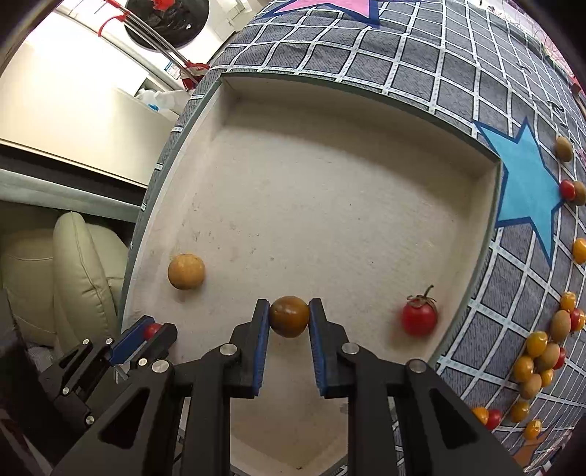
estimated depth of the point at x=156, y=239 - 16.9 centimetres
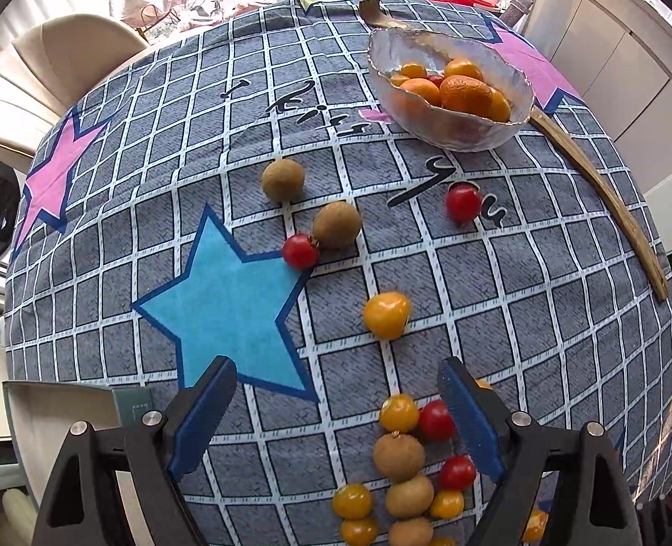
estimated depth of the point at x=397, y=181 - 17.6 centimetres
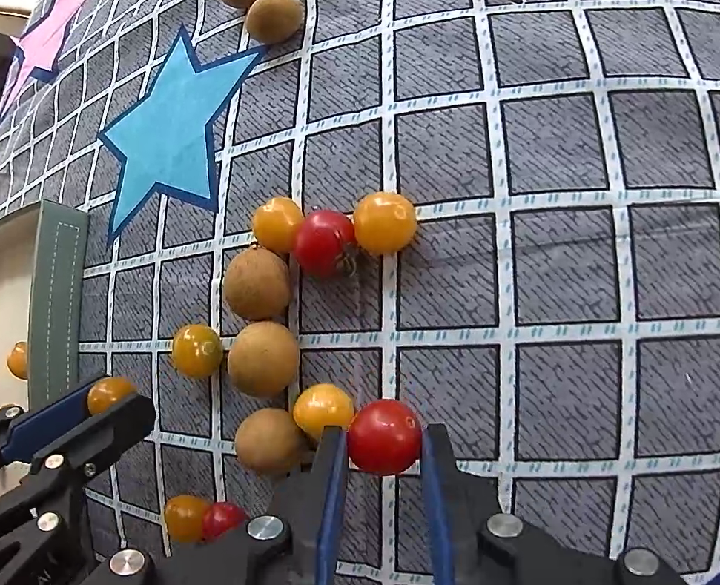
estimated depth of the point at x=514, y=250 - 14.2 centimetres
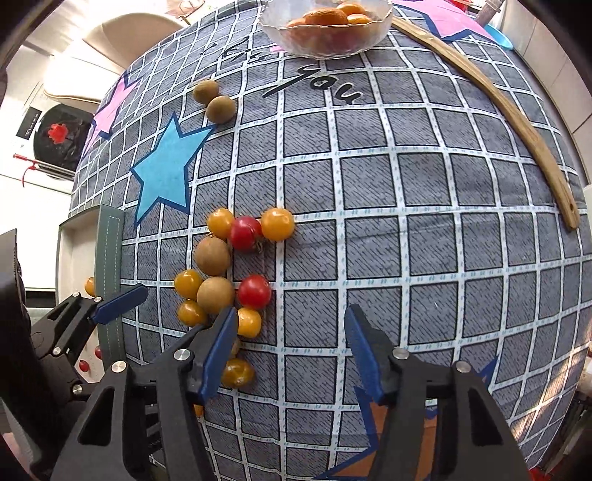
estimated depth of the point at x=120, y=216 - 20.3 centimetres
